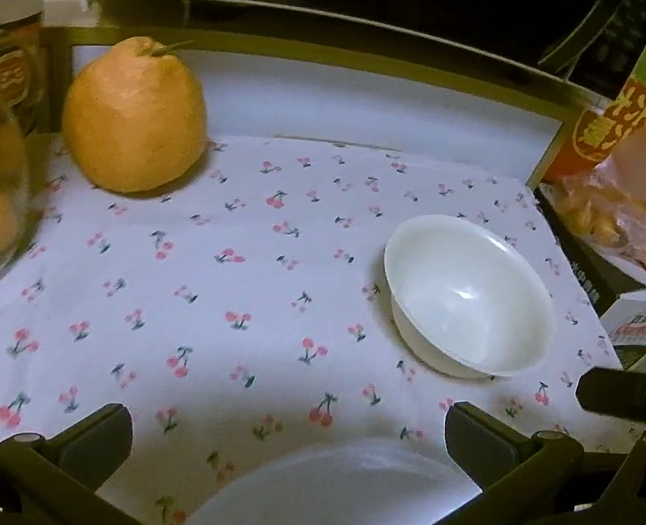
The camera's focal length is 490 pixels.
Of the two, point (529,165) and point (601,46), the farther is point (529,165).
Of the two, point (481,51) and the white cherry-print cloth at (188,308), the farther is point (481,51).
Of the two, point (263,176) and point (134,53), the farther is point (263,176).
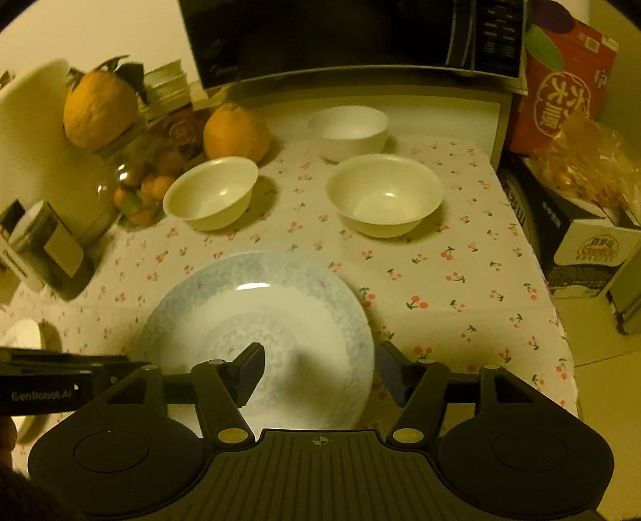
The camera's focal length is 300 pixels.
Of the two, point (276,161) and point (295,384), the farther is point (276,161).
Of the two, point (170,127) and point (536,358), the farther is point (170,127).
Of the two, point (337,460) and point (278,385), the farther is point (278,385).
